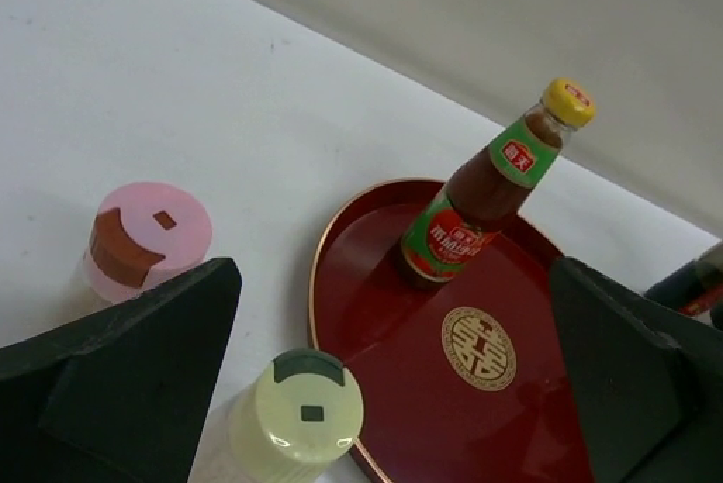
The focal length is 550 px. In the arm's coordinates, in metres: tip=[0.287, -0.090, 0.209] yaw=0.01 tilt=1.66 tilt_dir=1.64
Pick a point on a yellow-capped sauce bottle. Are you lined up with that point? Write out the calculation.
Yellow-capped sauce bottle: pixel (483, 195)
Where the gripper would land, going straight down: (268, 407)
Gap right in the image ≈ 0.114 m
Gap up in the image ≈ 0.172 m
Image right, in the arm's axes = (cos(yaw), sin(yaw)) = (cos(0.01), sin(0.01)) = (1.000, 0.010)
Image up, in the arm's axes = (-sin(yaw), cos(yaw)) = (-0.010, 1.000)
Move = gap right × image right + gap up × image up = 0.114 × (1.000, 0.010) + 0.172 × (-0.010, 1.000) = (0.112, 0.173) m
Goal = tip + move = (0.287, -0.090) + (0.112, 0.173) = (0.399, 0.083) m
Length of the move = √(0.112² + 0.173²) = 0.206 m
Lined up (within 0.02 m)? 0.206 ≥ 0.02, so no
